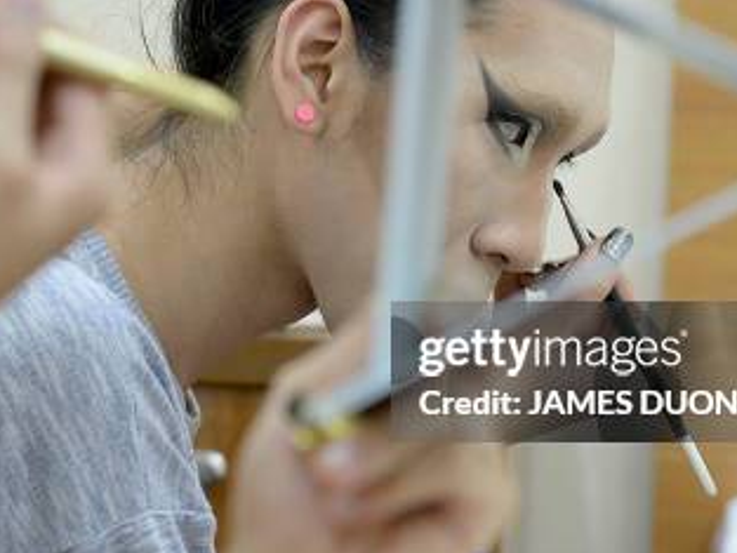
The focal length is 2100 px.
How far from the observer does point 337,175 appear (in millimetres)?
1117

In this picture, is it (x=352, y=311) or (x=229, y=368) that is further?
(x=229, y=368)

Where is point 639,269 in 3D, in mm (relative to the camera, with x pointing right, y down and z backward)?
(315, -9, -2463)

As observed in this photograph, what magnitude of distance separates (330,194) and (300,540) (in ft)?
1.80

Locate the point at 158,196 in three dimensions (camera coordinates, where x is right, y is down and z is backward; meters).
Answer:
(-0.12, -0.04, -1.16)

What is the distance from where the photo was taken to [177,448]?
42.6 inches

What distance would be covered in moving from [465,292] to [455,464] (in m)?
0.42

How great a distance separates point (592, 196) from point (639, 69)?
17cm

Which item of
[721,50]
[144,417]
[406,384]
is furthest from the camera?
[144,417]

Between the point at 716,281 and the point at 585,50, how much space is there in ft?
4.94

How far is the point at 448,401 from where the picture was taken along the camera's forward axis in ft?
2.18

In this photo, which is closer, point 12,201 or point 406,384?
point 12,201

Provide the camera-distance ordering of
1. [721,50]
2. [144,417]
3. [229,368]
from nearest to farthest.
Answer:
[721,50]
[144,417]
[229,368]

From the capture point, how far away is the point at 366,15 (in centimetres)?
113

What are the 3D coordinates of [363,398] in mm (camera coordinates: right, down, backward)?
(-1, 28, -480)

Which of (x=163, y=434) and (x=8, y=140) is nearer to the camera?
(x=8, y=140)

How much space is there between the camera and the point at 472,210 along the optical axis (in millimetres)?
1067

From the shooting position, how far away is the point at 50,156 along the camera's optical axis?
0.55 meters

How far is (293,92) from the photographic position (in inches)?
44.1

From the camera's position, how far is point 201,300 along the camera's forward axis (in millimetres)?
1144

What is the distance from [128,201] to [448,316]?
0.51 m

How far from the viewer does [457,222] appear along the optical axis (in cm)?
107

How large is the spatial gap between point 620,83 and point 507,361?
1888 millimetres
